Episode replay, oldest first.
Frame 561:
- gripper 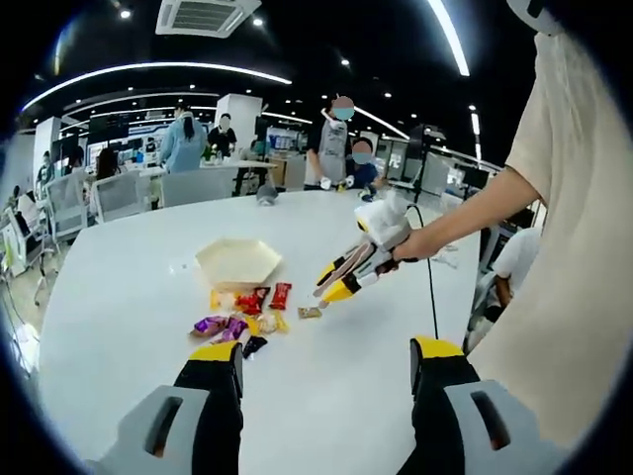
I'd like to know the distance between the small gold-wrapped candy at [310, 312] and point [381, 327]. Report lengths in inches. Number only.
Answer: 5.7
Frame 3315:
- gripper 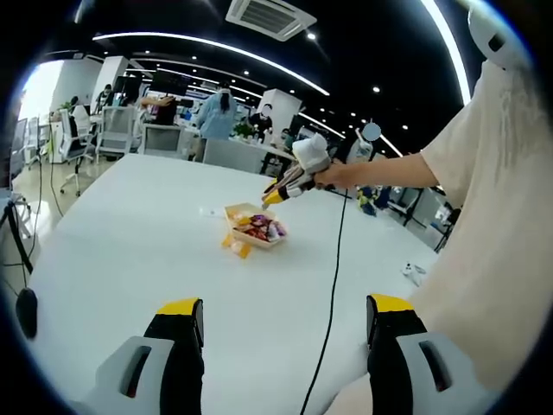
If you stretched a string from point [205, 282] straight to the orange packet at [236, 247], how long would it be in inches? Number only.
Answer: 5.5
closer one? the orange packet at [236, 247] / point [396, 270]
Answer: orange packet at [236, 247]
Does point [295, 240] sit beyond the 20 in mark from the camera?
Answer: yes
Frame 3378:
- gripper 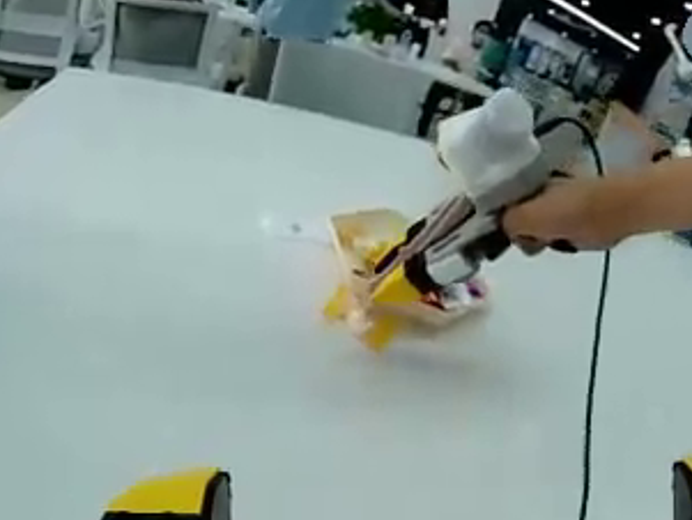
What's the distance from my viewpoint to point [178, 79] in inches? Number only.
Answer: 70.0
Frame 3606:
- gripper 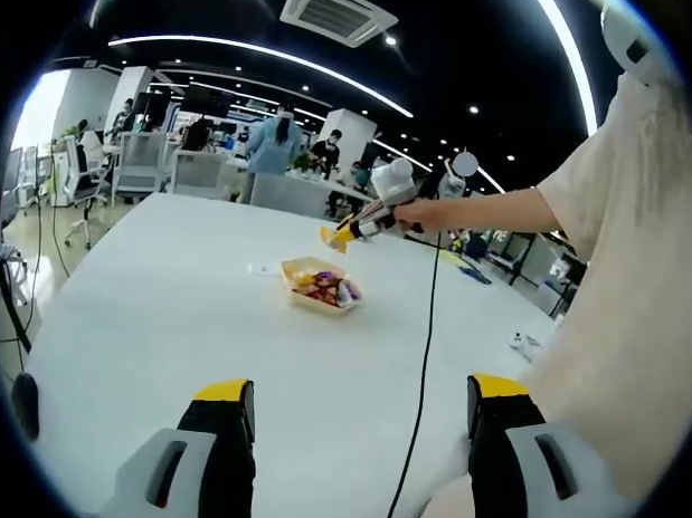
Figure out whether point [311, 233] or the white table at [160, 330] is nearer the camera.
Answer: white table at [160, 330]
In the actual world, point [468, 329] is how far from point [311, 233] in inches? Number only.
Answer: 26.7
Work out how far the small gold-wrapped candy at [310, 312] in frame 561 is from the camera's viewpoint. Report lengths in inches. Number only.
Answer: 15.6
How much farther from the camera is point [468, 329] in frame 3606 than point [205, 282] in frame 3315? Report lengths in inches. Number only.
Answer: 13.0
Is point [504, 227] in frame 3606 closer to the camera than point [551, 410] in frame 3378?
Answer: yes
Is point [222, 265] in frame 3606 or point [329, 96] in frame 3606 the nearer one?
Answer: point [222, 265] in frame 3606
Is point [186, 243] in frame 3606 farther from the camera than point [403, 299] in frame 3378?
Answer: yes
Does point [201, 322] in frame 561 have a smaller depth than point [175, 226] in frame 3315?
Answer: yes
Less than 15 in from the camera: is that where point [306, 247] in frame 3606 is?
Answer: no
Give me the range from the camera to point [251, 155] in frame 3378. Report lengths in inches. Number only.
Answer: 30.5
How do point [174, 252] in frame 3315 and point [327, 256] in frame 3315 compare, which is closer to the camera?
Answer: point [174, 252] in frame 3315
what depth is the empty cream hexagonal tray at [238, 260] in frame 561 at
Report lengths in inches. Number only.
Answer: 20.1
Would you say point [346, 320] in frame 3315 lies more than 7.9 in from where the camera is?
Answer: yes
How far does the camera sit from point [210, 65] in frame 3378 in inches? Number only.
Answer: 72.9
